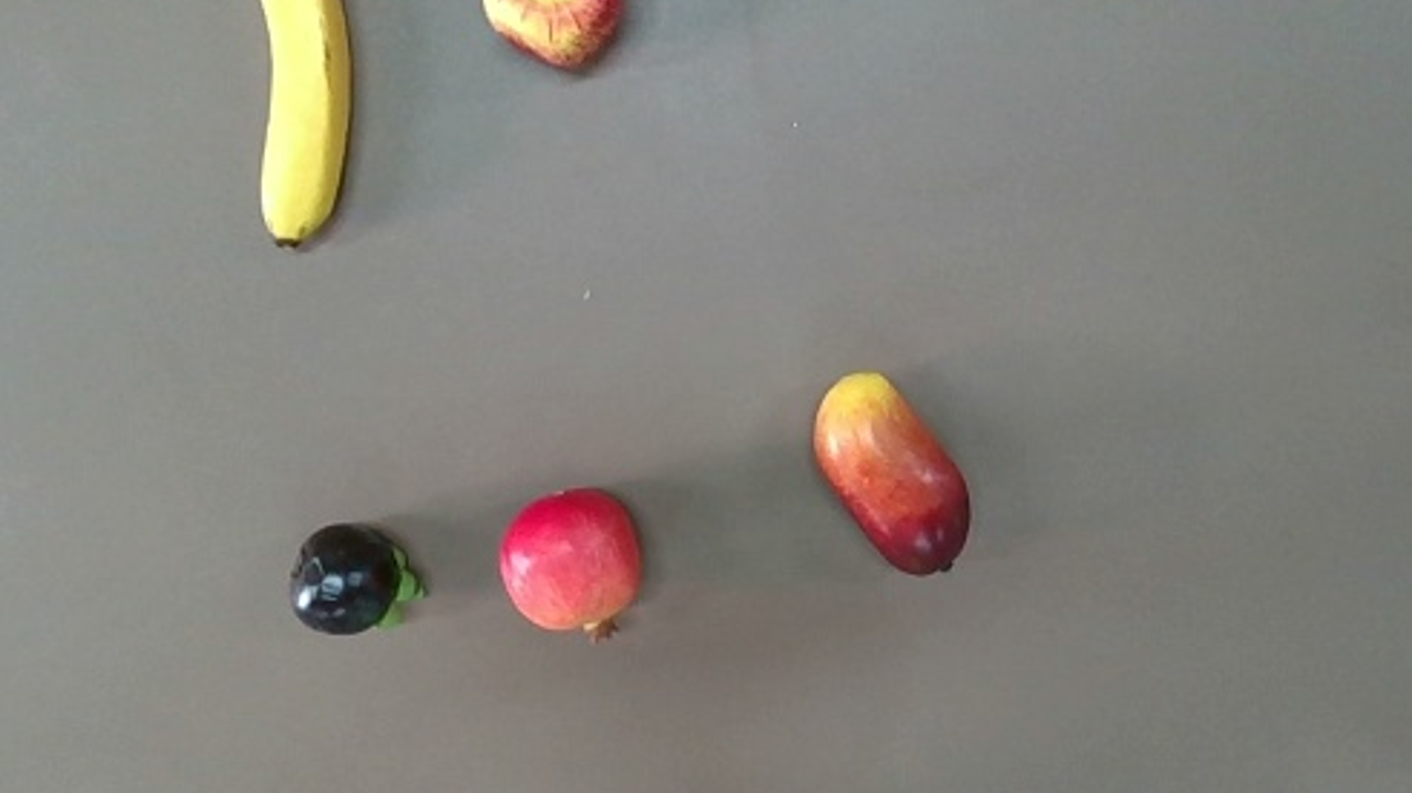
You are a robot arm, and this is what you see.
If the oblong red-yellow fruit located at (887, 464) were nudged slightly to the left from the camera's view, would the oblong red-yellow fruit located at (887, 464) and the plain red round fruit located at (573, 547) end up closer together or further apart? closer together
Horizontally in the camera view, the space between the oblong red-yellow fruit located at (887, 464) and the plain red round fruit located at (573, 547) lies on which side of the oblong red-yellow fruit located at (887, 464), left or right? left
